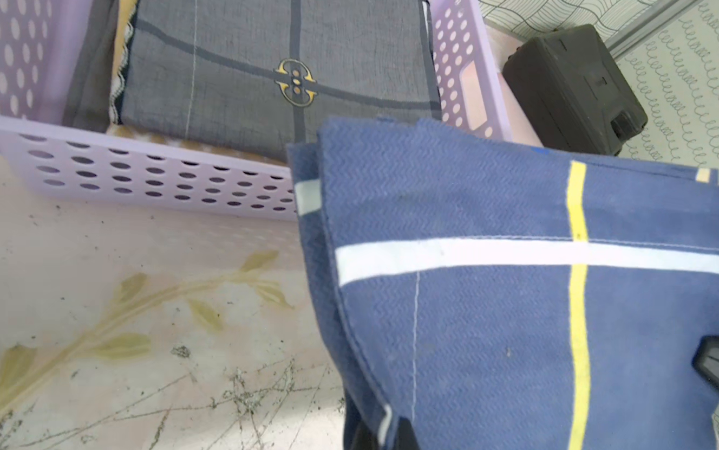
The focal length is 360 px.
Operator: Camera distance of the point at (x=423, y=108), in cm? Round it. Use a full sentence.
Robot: Relative to the camera, the point at (x=423, y=108) sits at a depth of 29cm.
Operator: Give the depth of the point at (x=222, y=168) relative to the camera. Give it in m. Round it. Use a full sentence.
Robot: The point at (x=222, y=168) sits 0.20m from the camera.
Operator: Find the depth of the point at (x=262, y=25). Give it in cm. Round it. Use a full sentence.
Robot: Measured from the camera, the point at (x=262, y=25) is 26cm away.
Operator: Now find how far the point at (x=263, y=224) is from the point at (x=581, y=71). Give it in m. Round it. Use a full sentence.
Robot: Going straight from the point at (x=581, y=71) to the point at (x=263, y=224) covers 0.47m.
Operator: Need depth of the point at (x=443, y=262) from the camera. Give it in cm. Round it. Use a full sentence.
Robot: Measured from the camera, the point at (x=443, y=262) is 11cm away.
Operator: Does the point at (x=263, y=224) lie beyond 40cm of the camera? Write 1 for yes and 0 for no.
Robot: 0
